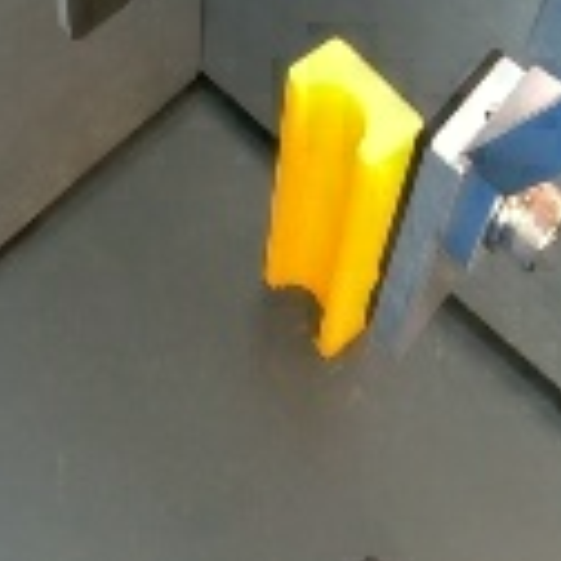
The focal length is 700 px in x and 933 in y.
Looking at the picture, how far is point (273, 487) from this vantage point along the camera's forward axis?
0.303 metres

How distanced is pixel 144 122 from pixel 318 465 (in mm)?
180

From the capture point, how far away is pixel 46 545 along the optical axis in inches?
10.95

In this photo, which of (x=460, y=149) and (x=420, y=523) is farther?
(x=420, y=523)

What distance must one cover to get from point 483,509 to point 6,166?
0.252 m

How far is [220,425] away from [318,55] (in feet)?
0.418

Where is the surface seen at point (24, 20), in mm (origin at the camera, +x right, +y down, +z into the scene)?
(-129, -99, 338)

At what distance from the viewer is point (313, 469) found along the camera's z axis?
0.309 meters

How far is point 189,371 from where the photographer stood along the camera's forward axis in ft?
1.063

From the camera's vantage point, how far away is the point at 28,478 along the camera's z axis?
0.951ft

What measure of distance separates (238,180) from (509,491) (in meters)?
0.177

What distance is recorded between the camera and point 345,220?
0.284 m

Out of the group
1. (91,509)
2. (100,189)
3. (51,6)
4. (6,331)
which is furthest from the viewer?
(100,189)

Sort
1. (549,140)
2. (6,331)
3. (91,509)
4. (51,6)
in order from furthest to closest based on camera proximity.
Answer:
1. (51,6)
2. (6,331)
3. (91,509)
4. (549,140)

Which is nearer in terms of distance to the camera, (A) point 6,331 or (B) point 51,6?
(A) point 6,331

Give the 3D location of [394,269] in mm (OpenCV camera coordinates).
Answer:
(20, -2, 131)

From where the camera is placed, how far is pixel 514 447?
32.7cm

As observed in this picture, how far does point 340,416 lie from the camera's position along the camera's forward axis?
32.3 centimetres

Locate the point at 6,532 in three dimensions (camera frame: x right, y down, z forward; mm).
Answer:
(-114, 79, 278)

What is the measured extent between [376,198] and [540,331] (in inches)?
4.32

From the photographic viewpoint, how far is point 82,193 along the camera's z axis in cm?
36.6

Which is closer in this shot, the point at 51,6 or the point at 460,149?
the point at 460,149

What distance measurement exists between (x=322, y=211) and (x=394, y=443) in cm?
8.4
